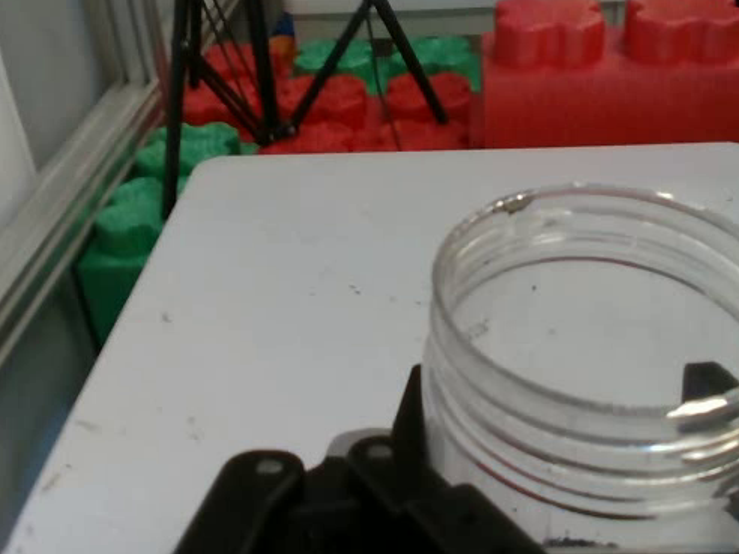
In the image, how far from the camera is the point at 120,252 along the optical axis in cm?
101.2

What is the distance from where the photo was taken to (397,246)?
2.714 ft

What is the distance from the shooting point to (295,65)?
4.474ft

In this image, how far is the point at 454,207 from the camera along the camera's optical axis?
87.7cm

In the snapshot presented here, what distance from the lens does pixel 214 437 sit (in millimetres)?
643

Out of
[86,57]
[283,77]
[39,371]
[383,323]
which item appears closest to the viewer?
[383,323]

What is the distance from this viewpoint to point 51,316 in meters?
1.100

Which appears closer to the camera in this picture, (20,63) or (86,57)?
(20,63)

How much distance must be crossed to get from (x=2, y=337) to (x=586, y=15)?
680mm

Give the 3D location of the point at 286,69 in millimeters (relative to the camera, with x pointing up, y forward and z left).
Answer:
(320, 1396, 128)

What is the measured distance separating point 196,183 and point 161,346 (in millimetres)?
270

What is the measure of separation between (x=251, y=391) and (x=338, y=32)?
92.9 cm

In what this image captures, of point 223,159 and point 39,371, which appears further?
point 39,371

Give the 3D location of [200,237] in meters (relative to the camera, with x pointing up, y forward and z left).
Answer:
(0.037, 0.867, 0.160)

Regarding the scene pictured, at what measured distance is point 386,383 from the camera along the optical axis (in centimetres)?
67.4

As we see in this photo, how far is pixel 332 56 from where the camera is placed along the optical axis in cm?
109.5

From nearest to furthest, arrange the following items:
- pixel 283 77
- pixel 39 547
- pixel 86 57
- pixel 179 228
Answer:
pixel 39 547, pixel 179 228, pixel 86 57, pixel 283 77

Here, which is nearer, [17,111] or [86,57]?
[17,111]

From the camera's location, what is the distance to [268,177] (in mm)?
956

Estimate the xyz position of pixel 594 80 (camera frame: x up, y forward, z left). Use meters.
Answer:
(0.215, 0.980, -0.245)

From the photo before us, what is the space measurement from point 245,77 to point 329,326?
68.5 centimetres

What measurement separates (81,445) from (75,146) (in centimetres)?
53.5

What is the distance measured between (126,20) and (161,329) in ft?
2.059
